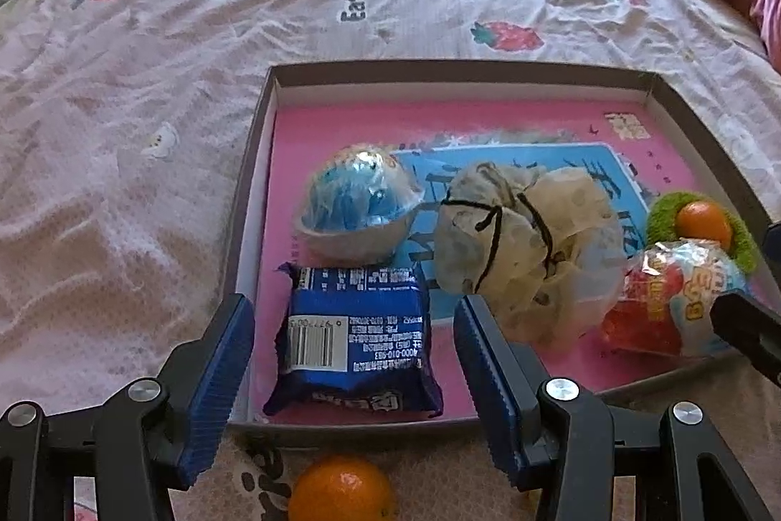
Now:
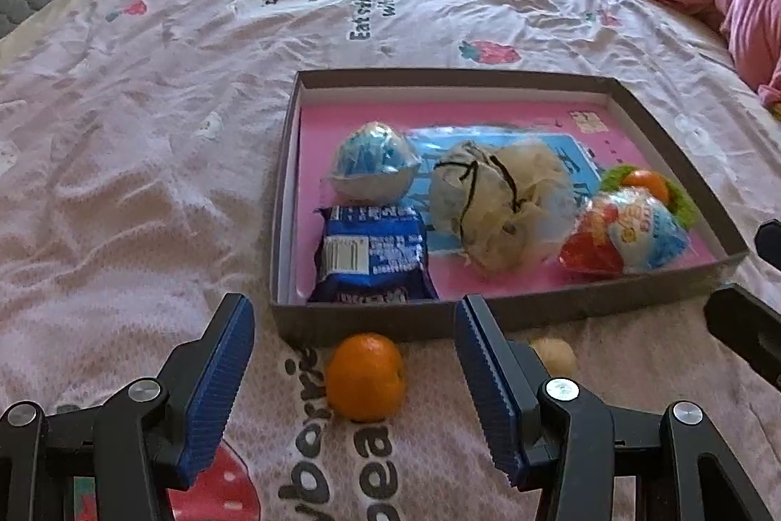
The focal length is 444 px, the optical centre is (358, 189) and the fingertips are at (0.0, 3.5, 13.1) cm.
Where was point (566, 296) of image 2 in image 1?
[611, 398]
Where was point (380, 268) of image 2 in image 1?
[363, 364]
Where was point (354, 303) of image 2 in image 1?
[327, 417]
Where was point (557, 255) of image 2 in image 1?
[600, 329]
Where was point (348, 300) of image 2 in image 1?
[321, 401]
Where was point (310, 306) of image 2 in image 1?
[266, 422]
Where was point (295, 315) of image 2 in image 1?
[248, 429]
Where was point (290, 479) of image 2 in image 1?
out of view
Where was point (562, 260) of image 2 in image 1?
[606, 336]
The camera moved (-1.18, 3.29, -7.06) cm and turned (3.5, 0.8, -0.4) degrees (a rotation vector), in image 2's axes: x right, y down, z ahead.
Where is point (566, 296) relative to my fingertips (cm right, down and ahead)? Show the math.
In image 1: (611, 398)
Lens distortion: too large to triangulate
Estimated depth ~ 20.2 cm
Right of the camera ~ 10.5 cm
Down from the camera ~ 5.4 cm
From the fingertips = (right, down, depth) - fingertips = (10.5, 5.4, 20.2) - (0.0, 3.5, 13.1) = (10.5, 1.9, 7.1) cm
Would the fingertips close on that exact spot? no
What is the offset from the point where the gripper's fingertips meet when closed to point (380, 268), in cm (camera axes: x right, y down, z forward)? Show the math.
In image 1: (363, 364)
Lens distortion: small
With the camera's turn undone = (363, 364) rotated by (-3.5, -0.8, 0.4) degrees = (355, 396)
Disparity in y = 396 - 268 = 128 px
Pixels from centre = 396 - 189 = 207 px
Depth = (focal length * move down - pixels from centre * move ahead) / disparity = (444 * 3.29 - 207 * (-7.06)) / 128 = (1460.76 - (-1461.42)) / 128 = 2922.18 / 128 = 22.8 cm
Right of the camera = (x - centre x) * depth / focal length = (380 - 358) * 22.8 / 444 = 1.1 cm
Down from the camera = (y - centre y) * depth / focal length = (268 - 189) * 22.8 / 444 = 4.1 cm
From the fingertips = (right, down, depth) - fingertips = (1.1, 4.1, 22.8) - (0.0, 3.5, 13.1) = (1.1, 0.6, 9.7) cm
Would the fingertips close on that exact spot? no
